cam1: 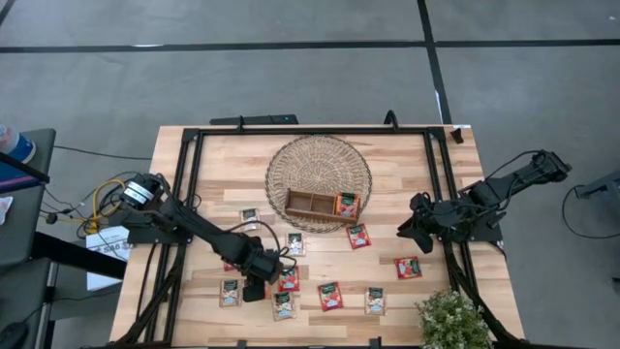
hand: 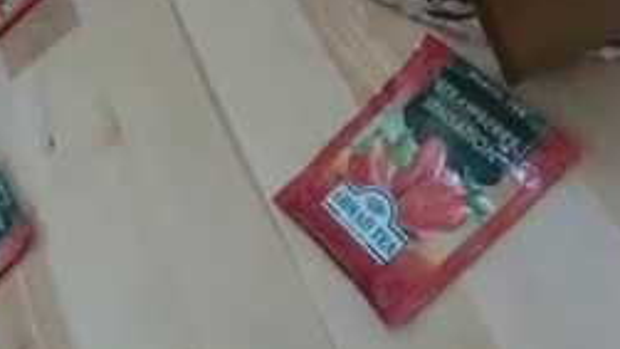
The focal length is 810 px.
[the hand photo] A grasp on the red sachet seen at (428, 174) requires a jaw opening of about 0.073 metres.
